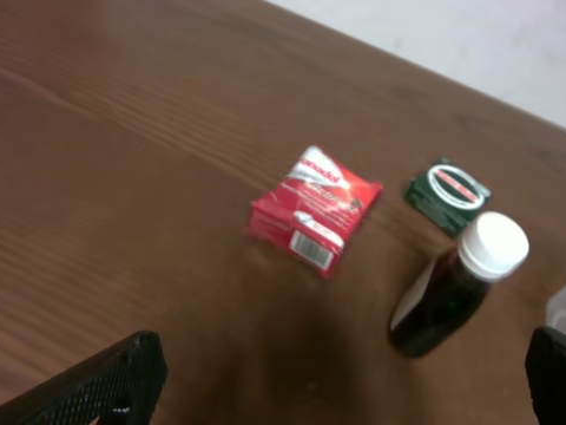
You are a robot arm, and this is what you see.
Question: Which half of the picture (left or right) would you mask so that the white cap @ (494, 247) stays visible?
Answer: left

Question: If I rotate the picture 270 degrees clockwise, is the gripper above or below the bottle @ (442, 300)?
Answer: below

